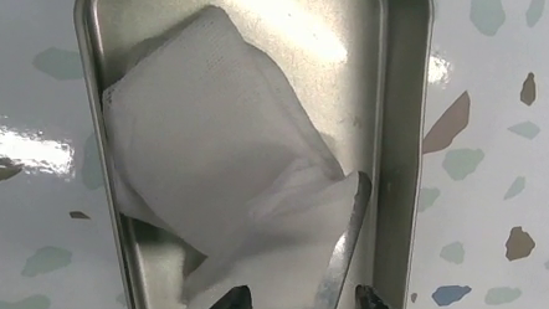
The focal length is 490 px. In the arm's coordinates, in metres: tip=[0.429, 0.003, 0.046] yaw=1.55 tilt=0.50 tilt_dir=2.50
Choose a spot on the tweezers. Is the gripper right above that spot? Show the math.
Tweezers: at (329, 289)
Where the gripper would land: (290, 263)
Offset right in the picture: about 0.020 m
Offset up in the picture: about -0.025 m
Picture right, in the arm's axes = (cos(yaw), sin(yaw)) = (cos(1.55), sin(1.55)) = (0.021, 1.000)
Picture up, in the arm's axes = (-sin(yaw), cos(yaw)) = (-1.000, 0.021)
Move = offset right * picture right + offset up * picture up = 0.020 * (0.021, 1.000) + (-0.025) * (-1.000, 0.021) = (0.025, 0.019) m
Target = tip + move = (0.429, 0.003) + (0.025, 0.019) = (0.454, 0.022) m
Distance to move = sqrt(0.025^2 + 0.019^2) = 0.031 m
Lined up (within 0.02 m)? 0.031 >= 0.02, so no
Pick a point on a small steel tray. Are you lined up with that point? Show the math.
Small steel tray: at (343, 27)
Where the gripper would land: (290, 263)
Offset right in the picture: about 0.022 m
Offset up in the picture: about 0.073 m
Picture right, in the arm's axes = (cos(yaw), sin(yaw)) = (cos(1.55), sin(1.55)) = (0.021, 1.000)
Picture up, in the arm's axes = (-sin(yaw), cos(yaw)) = (-1.000, 0.021)
Move = offset right * picture right + offset up * picture up = 0.022 * (0.021, 1.000) + 0.073 * (-1.000, 0.021) = (-0.073, 0.024) m
Target = tip + move = (0.429, 0.003) + (-0.073, 0.024) = (0.356, 0.027) m
Distance to move = sqrt((-0.073)^2 + 0.024^2) = 0.077 m
Lined up (within 0.02 m)? 0.077 >= 0.02, so no
